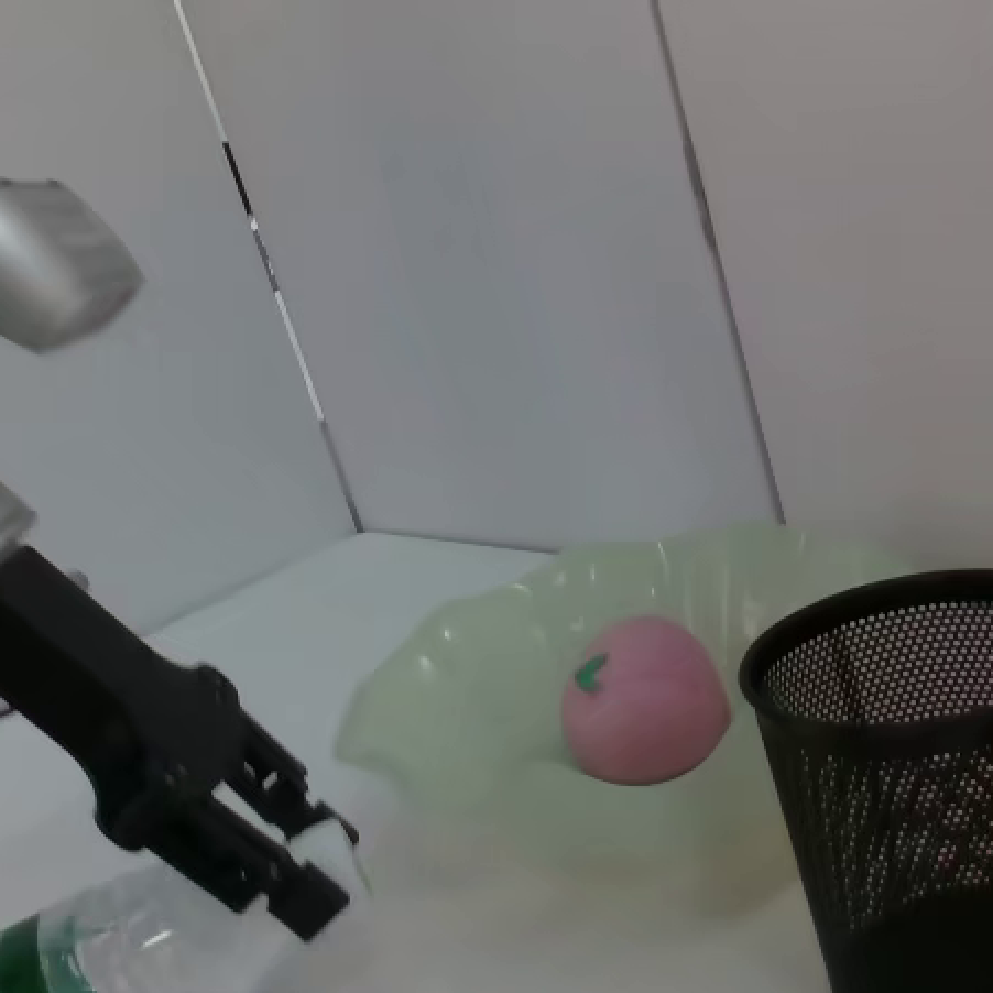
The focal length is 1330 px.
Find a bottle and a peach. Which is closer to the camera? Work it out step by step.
Bottle: at (47, 987), depth ≈ 37.1 cm
Peach: at (650, 696), depth ≈ 48.7 cm
Depths: 37.1 < 48.7
Closer to the camera: bottle
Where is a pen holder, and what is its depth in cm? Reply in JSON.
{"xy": [925, 817], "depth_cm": 29.4}
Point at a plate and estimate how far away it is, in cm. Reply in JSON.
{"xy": [441, 705], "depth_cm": 53.6}
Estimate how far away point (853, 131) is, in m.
0.510
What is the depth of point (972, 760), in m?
0.285
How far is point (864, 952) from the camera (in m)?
0.321
